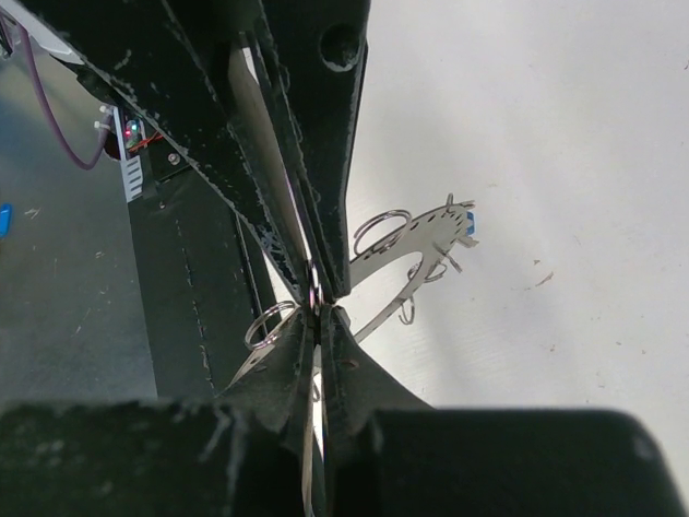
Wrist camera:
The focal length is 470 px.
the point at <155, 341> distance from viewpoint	0.498m
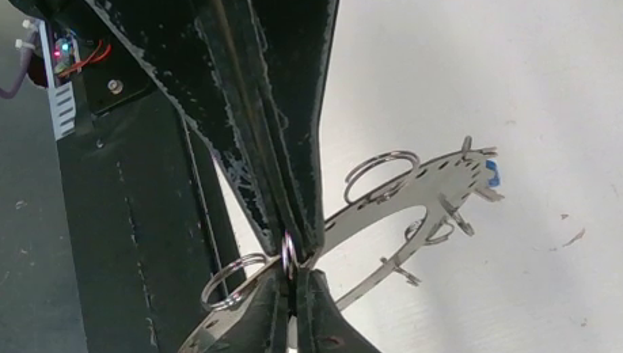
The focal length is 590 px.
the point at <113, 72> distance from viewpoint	0.558m
